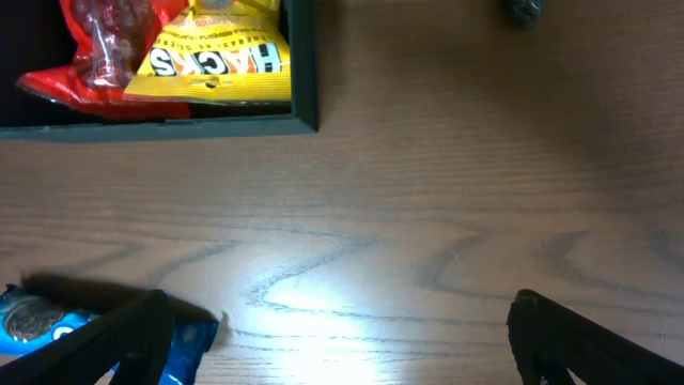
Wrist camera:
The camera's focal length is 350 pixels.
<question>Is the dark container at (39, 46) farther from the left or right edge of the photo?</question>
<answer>right</answer>
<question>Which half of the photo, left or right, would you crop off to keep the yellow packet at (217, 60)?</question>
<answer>right</answer>
